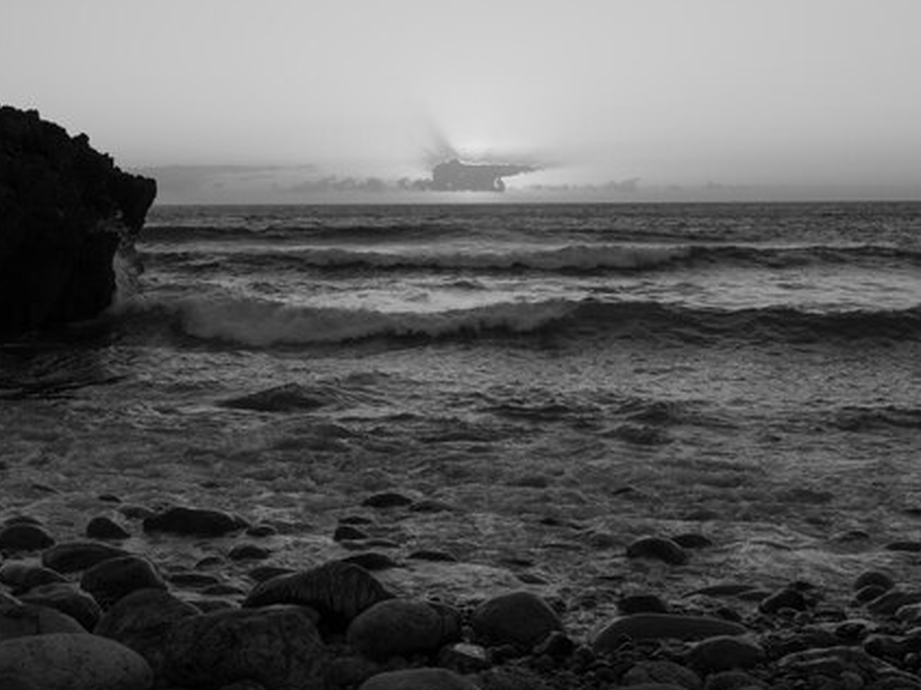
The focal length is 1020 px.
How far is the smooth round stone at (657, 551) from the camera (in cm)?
596.9
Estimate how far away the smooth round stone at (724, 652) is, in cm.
447.7
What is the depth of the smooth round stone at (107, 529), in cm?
634.4
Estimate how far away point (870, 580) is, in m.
5.479
